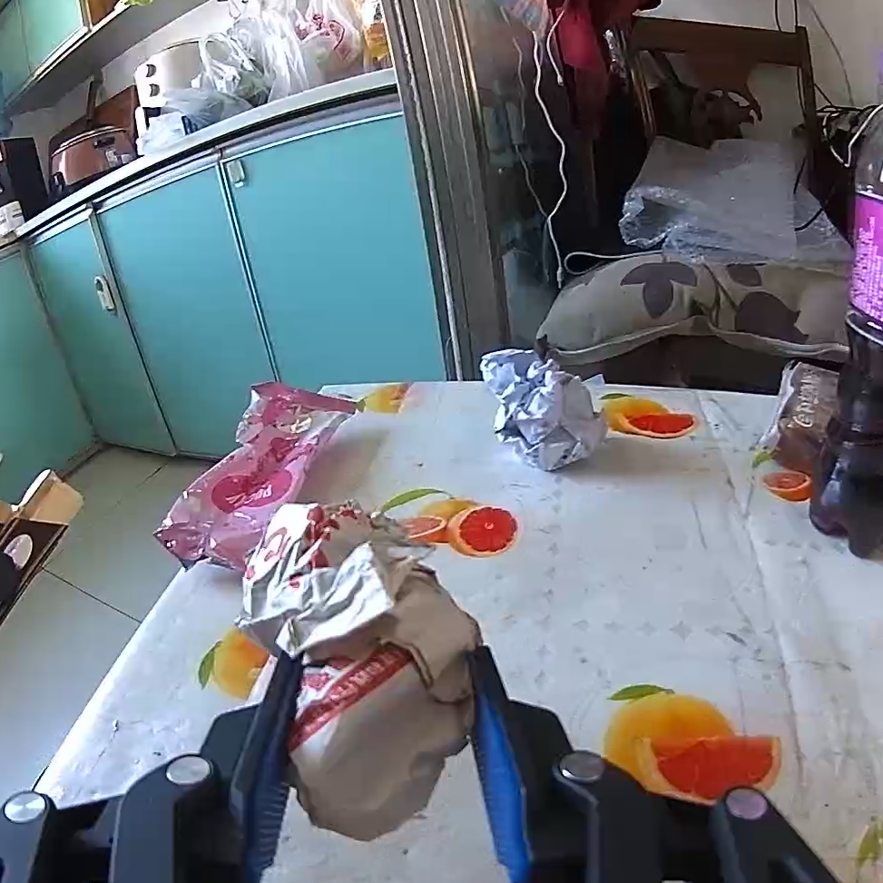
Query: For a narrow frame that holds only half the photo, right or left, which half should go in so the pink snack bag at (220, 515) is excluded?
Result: right
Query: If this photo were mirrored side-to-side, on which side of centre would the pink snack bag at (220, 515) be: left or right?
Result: right
